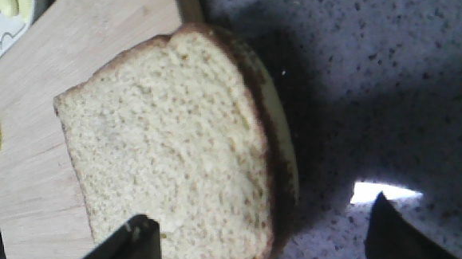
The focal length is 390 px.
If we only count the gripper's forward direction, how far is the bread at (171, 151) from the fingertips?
6 centimetres
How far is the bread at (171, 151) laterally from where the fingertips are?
4 centimetres to the left
